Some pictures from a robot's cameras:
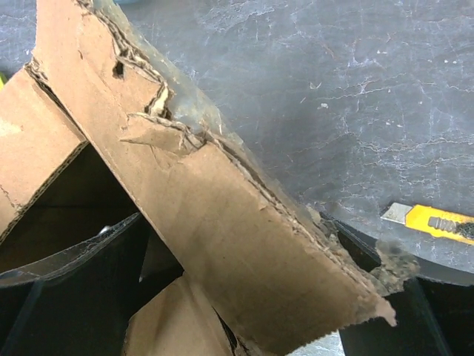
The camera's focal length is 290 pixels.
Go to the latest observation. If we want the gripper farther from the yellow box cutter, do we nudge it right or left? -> left
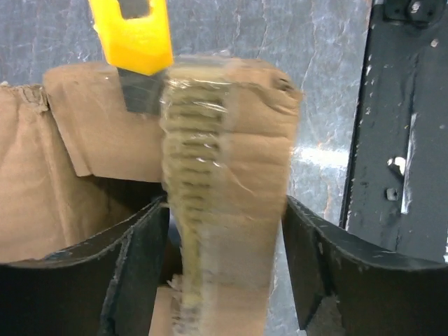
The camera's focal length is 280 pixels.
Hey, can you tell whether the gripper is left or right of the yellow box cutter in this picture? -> right
